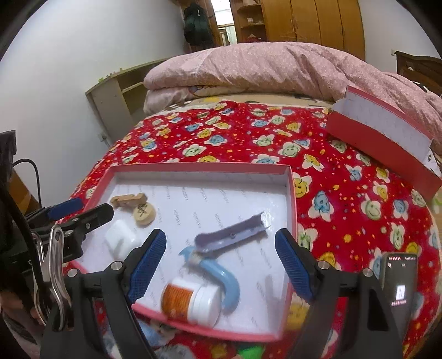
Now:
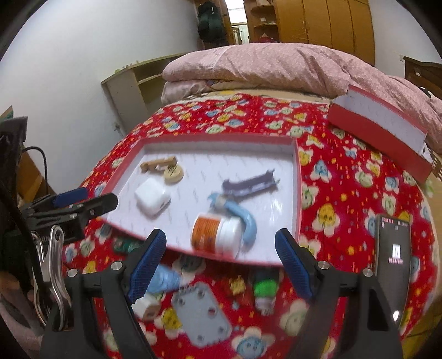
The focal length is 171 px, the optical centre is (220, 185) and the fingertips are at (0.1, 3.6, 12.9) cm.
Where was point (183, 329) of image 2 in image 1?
out of view
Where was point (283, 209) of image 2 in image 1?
[273, 261]
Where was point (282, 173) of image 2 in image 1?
[273, 212]
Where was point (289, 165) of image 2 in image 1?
[282, 200]
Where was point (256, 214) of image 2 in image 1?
[240, 271]
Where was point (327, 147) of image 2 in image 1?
[328, 168]
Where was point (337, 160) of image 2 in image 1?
[340, 187]
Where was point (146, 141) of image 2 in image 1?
[117, 169]
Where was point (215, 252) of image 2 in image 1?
[188, 323]
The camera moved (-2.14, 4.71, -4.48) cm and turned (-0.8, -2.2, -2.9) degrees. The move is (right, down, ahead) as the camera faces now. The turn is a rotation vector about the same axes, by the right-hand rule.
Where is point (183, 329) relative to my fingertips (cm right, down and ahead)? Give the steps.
In image 1: out of view, so can't triangulate
Depth ≈ 12.9 cm
Right of the camera ≈ -4.0 cm
Down from the camera ≈ 15.2 cm
From the fingertips = (right, down, depth) - fingertips = (-4.0, 15.2, 12.9) - (0.1, 3.6, 12.9) = (-4.1, 11.6, 0.0) cm
Between the fingers? no
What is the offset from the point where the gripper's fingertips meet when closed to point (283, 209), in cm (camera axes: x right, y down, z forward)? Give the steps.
In image 1: (273, 261)
Lens distortion: too large to triangulate
Depth ≈ 19.2 cm
Right of the camera ≈ 7.4 cm
Down from the camera ≈ 2.9 cm
From the fingertips = (right, down, depth) - fingertips = (7.4, 2.9, 19.2) - (0.1, 3.6, 12.9) = (7.3, -0.7, 6.3) cm
Between the fingers? no
